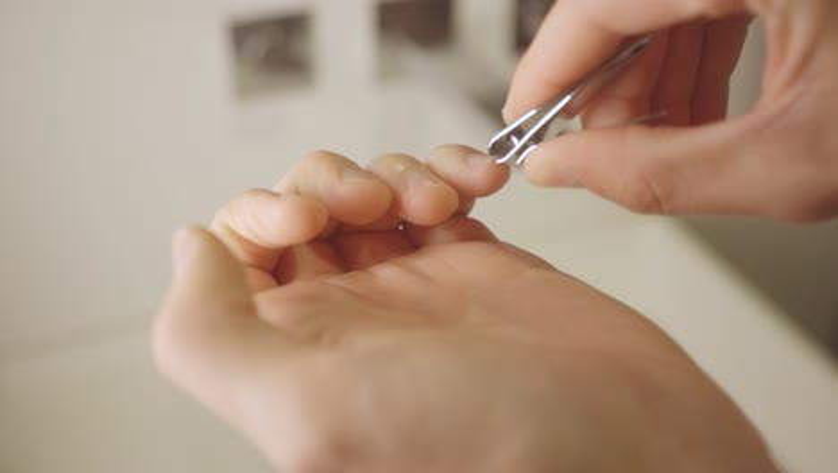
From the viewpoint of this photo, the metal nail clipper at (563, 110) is 41.1 centimeters away.
